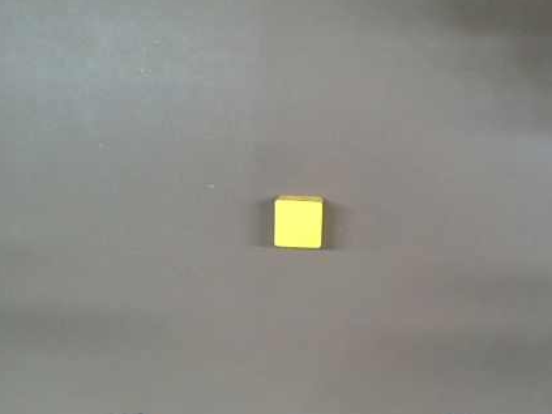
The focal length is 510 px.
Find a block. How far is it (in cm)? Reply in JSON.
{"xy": [296, 221], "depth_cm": 52.9}
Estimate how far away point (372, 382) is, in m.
0.620
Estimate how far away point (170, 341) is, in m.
0.611
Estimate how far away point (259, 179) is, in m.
0.570
